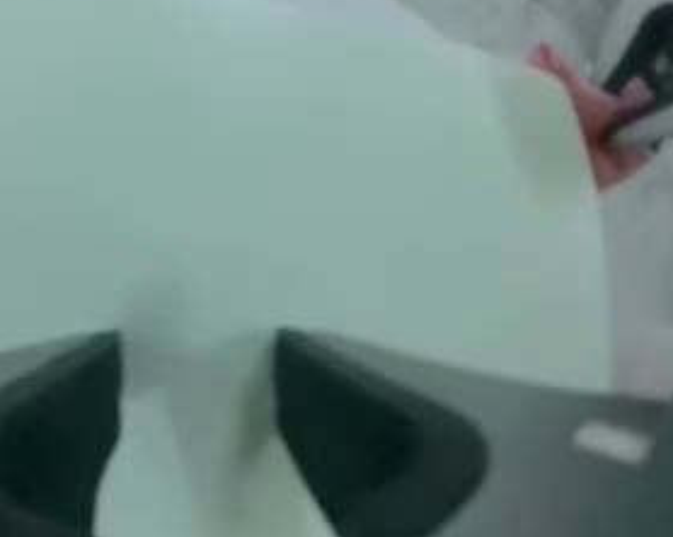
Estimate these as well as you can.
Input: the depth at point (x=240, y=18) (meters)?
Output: 0.110
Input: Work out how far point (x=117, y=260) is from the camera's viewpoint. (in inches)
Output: 3.8
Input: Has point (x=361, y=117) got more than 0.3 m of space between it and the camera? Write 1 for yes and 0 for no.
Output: 0
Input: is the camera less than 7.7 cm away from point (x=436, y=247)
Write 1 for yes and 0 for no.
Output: 0
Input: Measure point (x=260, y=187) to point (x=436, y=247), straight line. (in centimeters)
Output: 6.9
